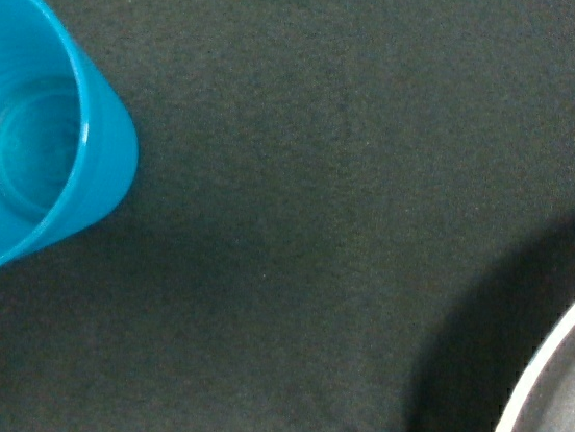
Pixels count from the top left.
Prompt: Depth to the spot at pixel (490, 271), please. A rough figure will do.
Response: Approximately 225 mm.

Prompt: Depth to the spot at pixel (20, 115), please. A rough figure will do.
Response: Approximately 229 mm.

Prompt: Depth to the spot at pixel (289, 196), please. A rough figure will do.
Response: Approximately 228 mm.

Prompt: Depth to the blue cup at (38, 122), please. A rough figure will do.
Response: Approximately 229 mm.

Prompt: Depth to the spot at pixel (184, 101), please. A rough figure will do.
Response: Approximately 229 mm.

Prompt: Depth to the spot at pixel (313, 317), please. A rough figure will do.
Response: Approximately 228 mm.

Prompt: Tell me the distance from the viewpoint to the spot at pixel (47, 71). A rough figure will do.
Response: Maybe 222 mm.

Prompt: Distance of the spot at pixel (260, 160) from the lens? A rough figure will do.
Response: 228 mm from the camera.

